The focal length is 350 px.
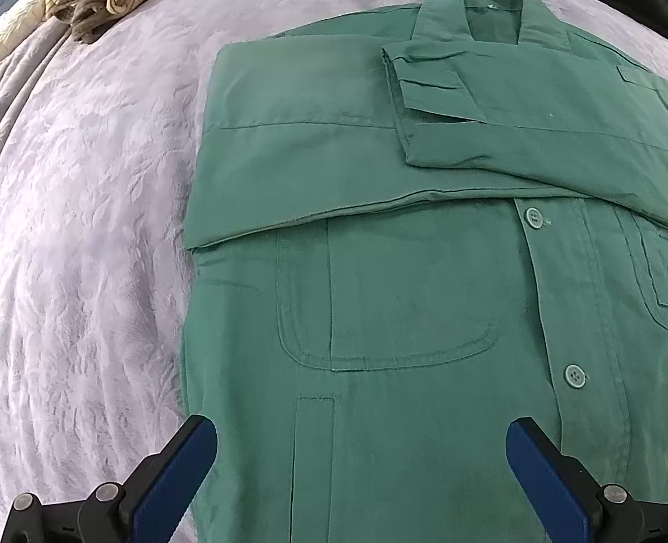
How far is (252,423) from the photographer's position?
180 mm

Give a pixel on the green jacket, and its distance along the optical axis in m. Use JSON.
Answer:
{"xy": [412, 328], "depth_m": 0.194}

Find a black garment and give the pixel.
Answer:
[637,1]

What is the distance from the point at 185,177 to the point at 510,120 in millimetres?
274

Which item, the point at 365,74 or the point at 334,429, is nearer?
the point at 334,429

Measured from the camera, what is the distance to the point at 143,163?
309 millimetres

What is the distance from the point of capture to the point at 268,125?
0.849 ft

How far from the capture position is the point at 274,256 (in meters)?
0.220

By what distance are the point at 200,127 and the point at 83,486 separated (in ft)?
1.116

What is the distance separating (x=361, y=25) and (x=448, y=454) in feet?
1.283

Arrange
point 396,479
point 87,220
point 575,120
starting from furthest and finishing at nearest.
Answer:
1. point 87,220
2. point 575,120
3. point 396,479

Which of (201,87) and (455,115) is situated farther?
(201,87)

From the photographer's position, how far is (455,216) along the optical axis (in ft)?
0.704

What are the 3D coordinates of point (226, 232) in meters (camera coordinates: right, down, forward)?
(-0.073, -0.028, 0.229)

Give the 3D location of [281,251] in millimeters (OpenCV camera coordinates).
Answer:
(-33, -13, 221)

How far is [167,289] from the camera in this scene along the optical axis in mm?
247

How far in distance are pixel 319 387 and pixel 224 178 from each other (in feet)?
0.546

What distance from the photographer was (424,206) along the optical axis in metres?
0.219

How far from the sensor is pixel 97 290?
10.14 inches
